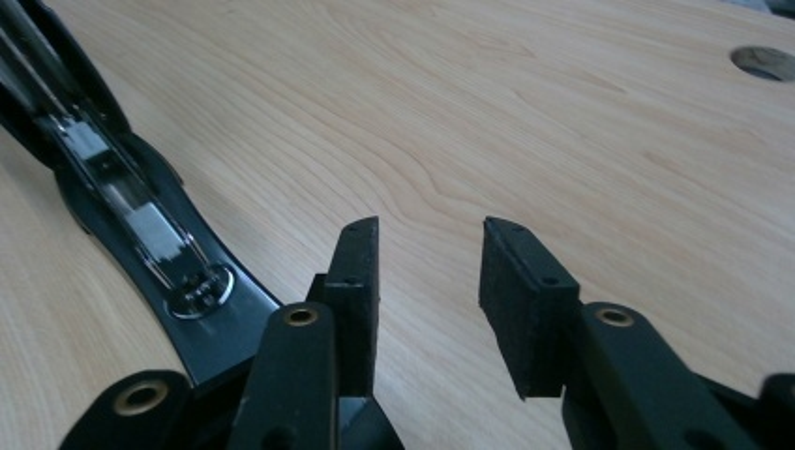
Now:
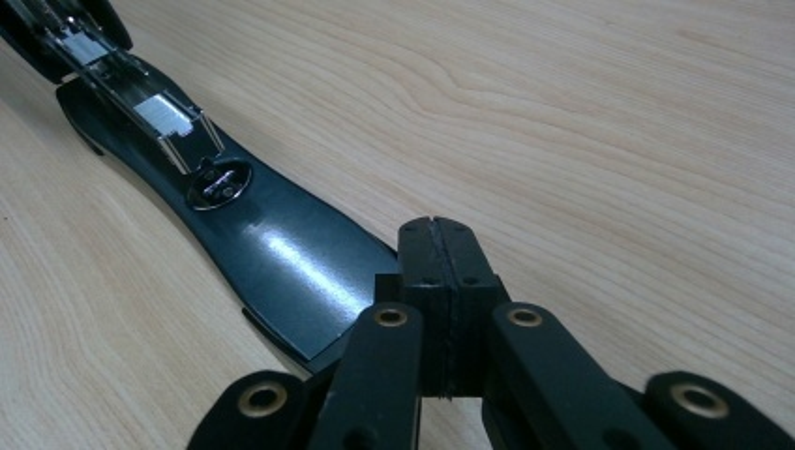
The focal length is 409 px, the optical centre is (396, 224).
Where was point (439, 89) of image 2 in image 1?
[420, 193]
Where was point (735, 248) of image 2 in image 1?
hidden
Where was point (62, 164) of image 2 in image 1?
[52, 240]
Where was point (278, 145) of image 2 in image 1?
[262, 240]
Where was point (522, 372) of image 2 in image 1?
on the gripper
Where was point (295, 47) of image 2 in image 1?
[288, 132]
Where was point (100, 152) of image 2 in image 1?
[89, 233]
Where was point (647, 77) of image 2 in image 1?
[612, 201]
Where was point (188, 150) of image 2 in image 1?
[174, 270]
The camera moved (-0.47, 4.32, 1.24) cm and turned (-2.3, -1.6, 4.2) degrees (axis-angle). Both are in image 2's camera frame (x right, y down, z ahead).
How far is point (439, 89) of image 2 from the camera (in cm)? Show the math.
Same point in image 1: (420, 193)
Lens distortion: small
Without the rotation = (420, 193) rotated by (2.3, 1.6, -4.2) degrees = (429, 174)
Parallax in y = 174 − 89 = 85 px
Pixels from centre = 174 − 224 = -50 px
Depth = (focal length × move down − pixels from centre × move ahead) ÷ parallax = (409 × 4.32 − (-50) × 1.24) ÷ 85 = (1766.88 − (-62)) ÷ 85 = 1828.88 ÷ 85 = 21.5 cm
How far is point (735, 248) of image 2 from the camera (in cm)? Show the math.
Same point in image 1: hidden, so can't triangulate
Estimated depth ≈ 14.5 cm
